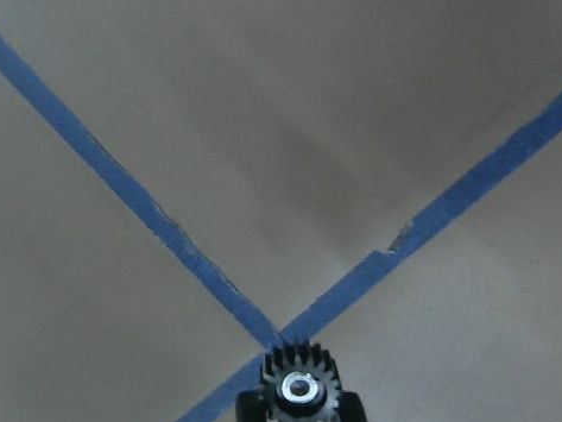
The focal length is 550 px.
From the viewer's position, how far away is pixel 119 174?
21.3 centimetres

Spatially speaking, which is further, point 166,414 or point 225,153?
point 166,414

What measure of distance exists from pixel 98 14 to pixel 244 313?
0.125 metres

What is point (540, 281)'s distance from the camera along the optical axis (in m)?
0.199

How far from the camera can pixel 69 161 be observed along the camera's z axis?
0.705 ft

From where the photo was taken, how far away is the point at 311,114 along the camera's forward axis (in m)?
0.199

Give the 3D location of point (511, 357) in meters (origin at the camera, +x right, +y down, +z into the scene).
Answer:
(0.085, 0.054, 0.205)

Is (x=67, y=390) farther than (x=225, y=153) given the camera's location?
Yes

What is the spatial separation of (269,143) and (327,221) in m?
0.036

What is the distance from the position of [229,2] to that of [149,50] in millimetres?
34

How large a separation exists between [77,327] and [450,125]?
0.168 meters

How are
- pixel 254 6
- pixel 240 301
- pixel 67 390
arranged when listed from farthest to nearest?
1. pixel 67 390
2. pixel 240 301
3. pixel 254 6

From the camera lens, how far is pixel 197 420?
0.229 metres

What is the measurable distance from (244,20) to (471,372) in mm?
153

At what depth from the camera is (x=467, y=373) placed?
20.9 centimetres

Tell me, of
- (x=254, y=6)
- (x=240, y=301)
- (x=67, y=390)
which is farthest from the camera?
(x=67, y=390)

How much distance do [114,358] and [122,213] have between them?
2.48 inches

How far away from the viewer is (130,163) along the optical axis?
212 millimetres

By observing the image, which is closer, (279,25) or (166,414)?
(279,25)

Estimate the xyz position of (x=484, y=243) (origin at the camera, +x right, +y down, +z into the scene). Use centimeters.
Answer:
(7.2, 1.1, 19.9)

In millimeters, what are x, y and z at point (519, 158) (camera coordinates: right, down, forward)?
(81, -18, 192)

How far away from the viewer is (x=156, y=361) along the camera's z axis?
0.226m

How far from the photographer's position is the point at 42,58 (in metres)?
0.209
